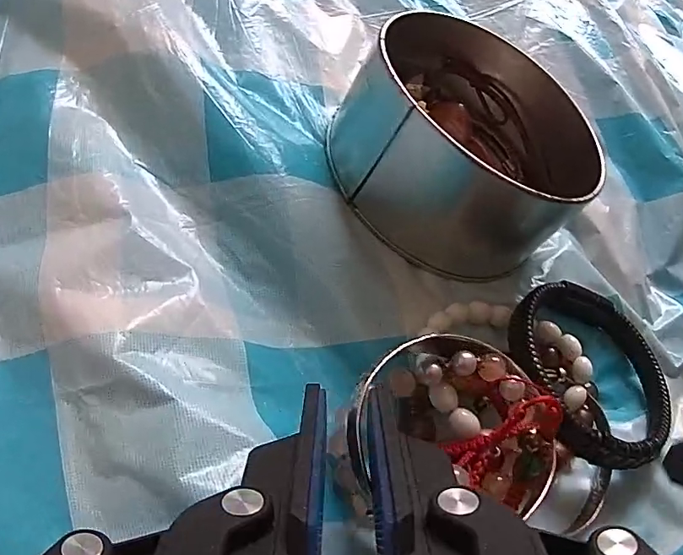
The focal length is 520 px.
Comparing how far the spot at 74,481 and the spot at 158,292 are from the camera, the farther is the spot at 158,292.
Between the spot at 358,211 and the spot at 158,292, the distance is 75mm.
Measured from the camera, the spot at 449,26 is 194mm away.
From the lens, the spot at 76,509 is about 99mm away.
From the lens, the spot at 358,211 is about 178mm away.
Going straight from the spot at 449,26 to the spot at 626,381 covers 162mm.
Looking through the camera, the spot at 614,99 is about 268mm away.
